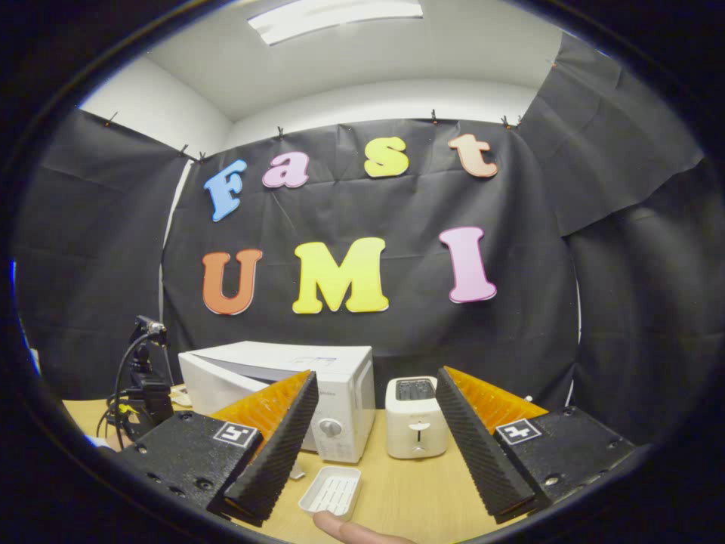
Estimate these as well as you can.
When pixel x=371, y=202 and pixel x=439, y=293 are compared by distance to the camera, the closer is pixel x=439, y=293.
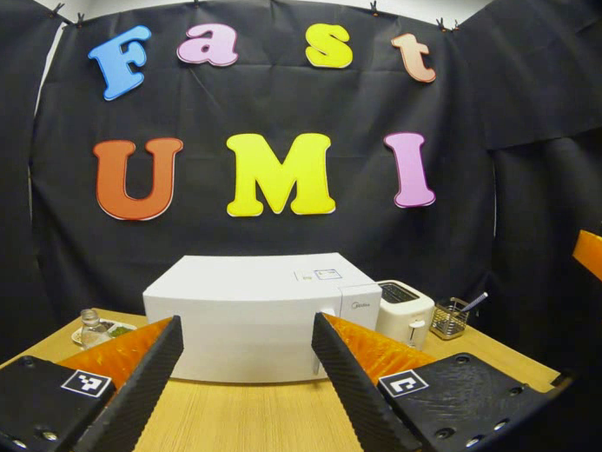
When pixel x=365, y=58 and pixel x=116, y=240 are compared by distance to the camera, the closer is pixel x=116, y=240.
